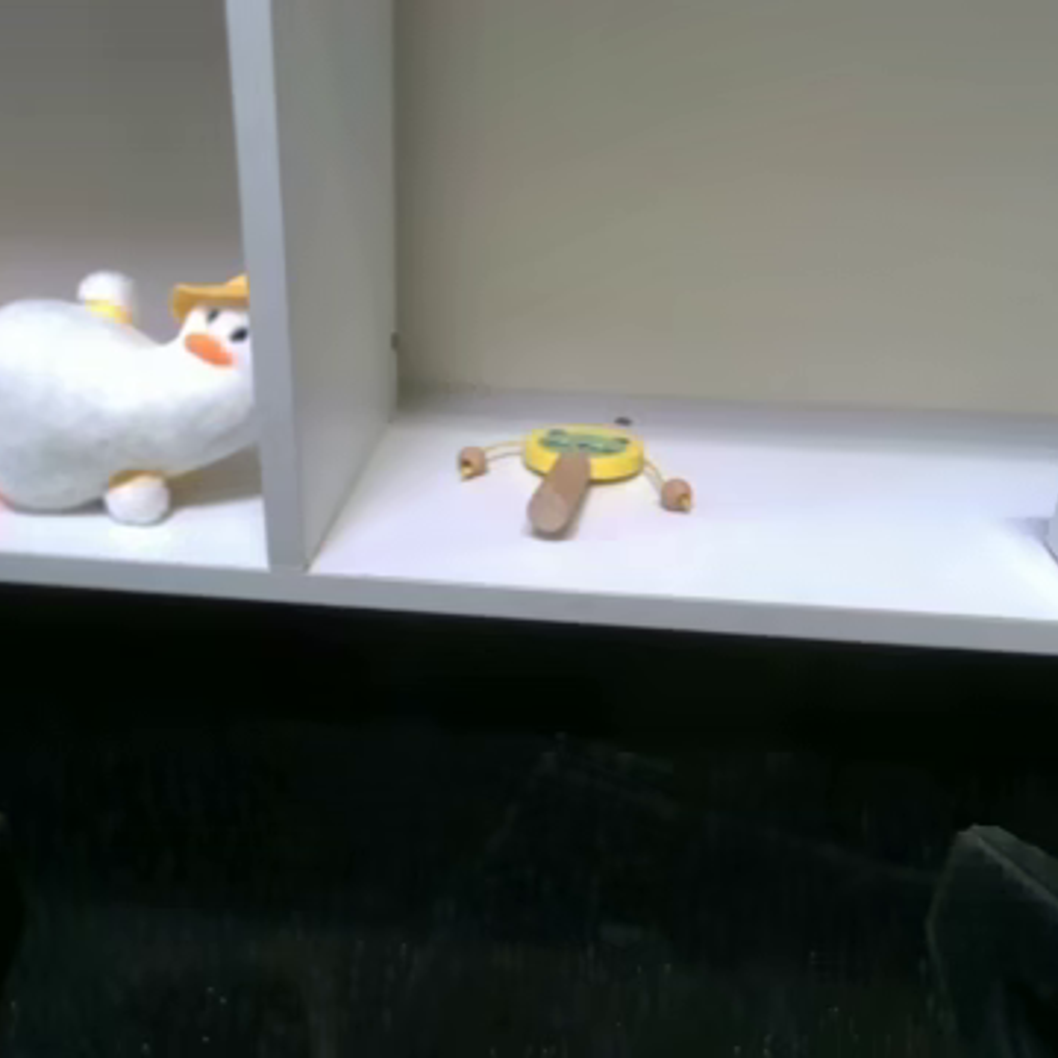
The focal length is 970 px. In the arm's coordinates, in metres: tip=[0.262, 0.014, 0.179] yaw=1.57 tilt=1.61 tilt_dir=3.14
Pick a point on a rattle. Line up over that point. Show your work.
Rattle: pixel (568, 471)
Going straight down, the gripper lands: below the image
Offset right in the image ≈ 0.031 m
Offset up in the image ≈ 0.275 m
Image right, in the arm's axes = (cos(yaw), sin(yaw)) = (cos(1.57), sin(1.57)) = (0.001, 1.000)
Image up, in the arm's axes = (-sin(yaw), cos(yaw)) = (-1.000, 0.001)
Move = offset right × image right + offset up × image up = 0.031 × (0.001, 1.000) + 0.275 × (-1.000, 0.001) = (-0.275, 0.031) m
Goal = tip + move = (0.262, 0.014) + (-0.275, 0.031) = (-0.013, 0.045) m
Length of the move = √((-0.275)² + 0.031²) = 0.277 m
Lined up to begin with (within 0.02 m)? 0.277 ≥ 0.02, so no
